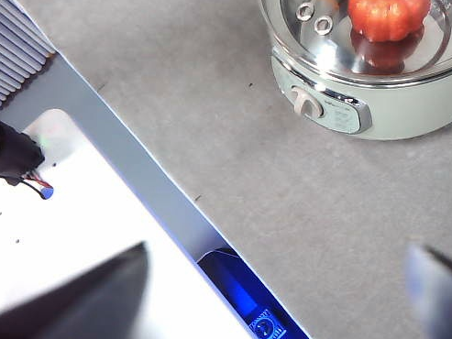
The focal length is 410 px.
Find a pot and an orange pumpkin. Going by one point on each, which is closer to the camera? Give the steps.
Pot: pixel (433, 74), depth ≈ 33.5 cm
Orange pumpkin: pixel (388, 2), depth ≈ 40.4 cm
Comparison: 33.5 < 40.4
Closer to the camera: pot
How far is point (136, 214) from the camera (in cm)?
50.5
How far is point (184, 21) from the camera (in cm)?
57.3
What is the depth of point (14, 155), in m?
0.50
